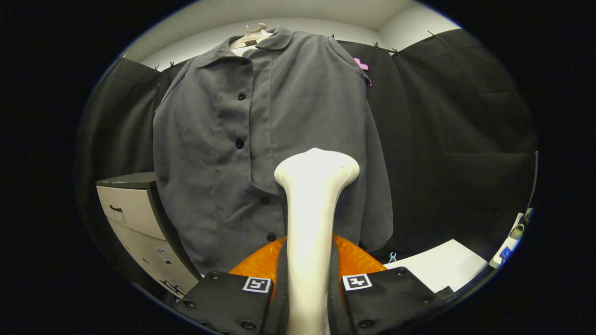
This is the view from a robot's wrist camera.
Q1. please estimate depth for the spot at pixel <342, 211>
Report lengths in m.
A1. 0.232

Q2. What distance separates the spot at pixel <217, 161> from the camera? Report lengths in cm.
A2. 25.3

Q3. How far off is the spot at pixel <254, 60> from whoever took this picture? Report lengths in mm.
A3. 247

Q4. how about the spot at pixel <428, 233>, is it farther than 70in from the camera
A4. no

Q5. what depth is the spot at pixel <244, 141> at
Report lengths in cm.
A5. 24.8

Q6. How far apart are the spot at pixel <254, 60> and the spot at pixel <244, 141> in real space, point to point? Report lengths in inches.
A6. 7.9

